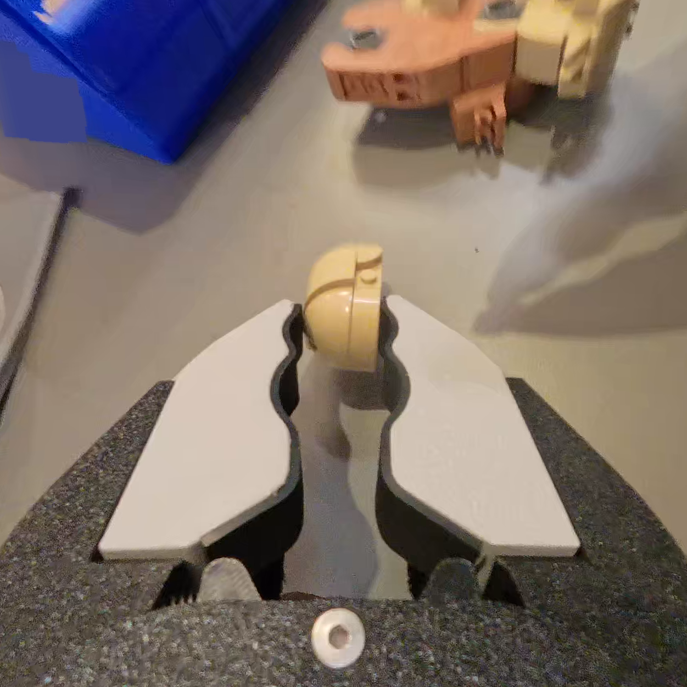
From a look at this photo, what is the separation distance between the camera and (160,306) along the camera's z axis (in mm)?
198

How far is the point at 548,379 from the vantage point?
0.143 m

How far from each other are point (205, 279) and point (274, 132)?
0.272ft

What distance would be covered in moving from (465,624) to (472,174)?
0.165 meters

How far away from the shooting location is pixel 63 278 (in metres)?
0.221

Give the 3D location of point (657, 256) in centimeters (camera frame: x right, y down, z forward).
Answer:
(10.4, -2.9, 14.6)

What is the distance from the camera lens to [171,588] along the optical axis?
0.061 m

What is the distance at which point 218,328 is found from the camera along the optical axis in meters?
0.185

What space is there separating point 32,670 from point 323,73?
0.803 feet

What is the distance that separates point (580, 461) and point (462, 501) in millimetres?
23

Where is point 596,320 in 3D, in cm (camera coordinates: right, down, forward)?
(8.3, -0.8, 14.4)

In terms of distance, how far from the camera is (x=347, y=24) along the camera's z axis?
179 millimetres

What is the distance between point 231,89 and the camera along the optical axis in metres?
0.237

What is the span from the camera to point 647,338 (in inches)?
5.45

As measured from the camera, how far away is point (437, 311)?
161 mm

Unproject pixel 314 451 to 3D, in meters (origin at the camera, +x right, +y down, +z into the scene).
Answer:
(-0.010, 0.038, 0.155)
